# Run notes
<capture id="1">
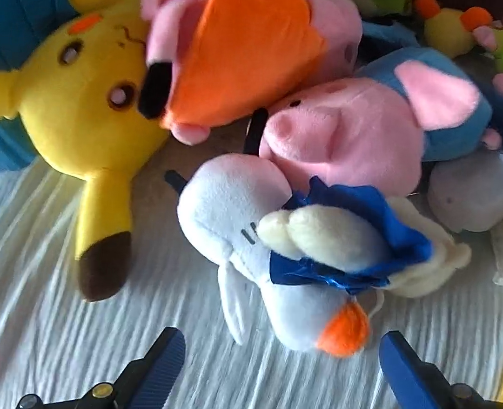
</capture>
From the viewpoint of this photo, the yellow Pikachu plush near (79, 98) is 14.2 centimetres away.
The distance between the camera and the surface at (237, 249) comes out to 13.1 centimetres.
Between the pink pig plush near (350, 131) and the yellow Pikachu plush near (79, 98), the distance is 15.3 centimetres.
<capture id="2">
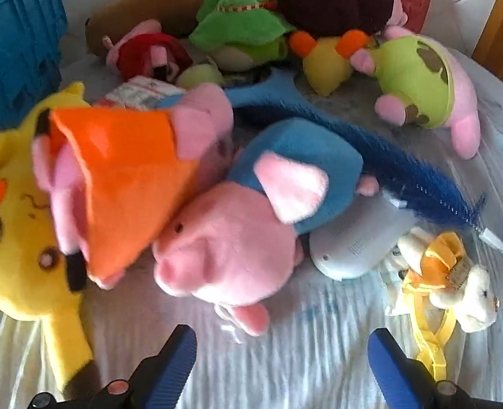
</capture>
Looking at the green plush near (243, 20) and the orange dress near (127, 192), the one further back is the green plush.
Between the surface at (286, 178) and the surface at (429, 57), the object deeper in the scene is the surface at (429, 57).
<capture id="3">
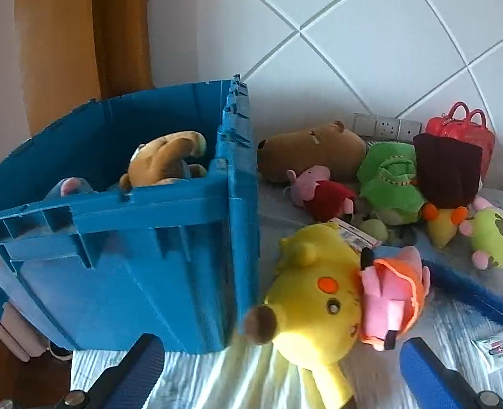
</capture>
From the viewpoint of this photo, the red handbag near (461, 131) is 64.9 centimetres away.
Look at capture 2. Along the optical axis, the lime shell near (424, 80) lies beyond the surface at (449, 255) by 9.5 centimetres.
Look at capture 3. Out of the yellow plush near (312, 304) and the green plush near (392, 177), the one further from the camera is the green plush.
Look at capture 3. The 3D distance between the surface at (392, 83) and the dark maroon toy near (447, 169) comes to 39.2 centimetres.
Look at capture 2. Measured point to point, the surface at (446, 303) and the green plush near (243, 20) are 41.0 centimetres apart.
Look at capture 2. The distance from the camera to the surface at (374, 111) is 37.4 centimetres.
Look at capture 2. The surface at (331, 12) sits 33.9 centimetres from the camera.
